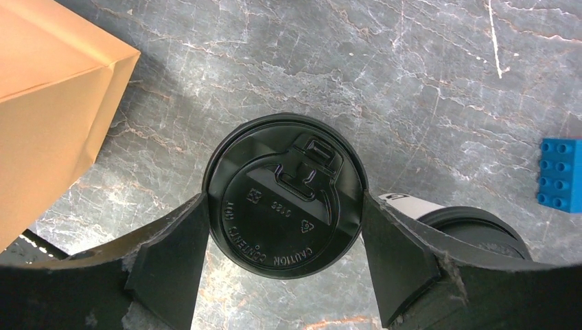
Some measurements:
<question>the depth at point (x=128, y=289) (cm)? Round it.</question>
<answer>7cm</answer>
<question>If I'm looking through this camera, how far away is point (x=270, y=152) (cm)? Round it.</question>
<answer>15cm</answer>
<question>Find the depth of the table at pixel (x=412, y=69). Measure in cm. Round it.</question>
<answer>26cm</answer>
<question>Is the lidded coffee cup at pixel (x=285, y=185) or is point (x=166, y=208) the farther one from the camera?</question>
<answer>point (x=166, y=208)</answer>
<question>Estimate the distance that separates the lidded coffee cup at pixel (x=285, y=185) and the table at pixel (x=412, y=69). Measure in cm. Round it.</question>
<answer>19cm</answer>
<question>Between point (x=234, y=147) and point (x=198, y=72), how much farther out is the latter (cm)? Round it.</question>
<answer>11cm</answer>
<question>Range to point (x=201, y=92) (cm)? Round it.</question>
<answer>26cm</answer>
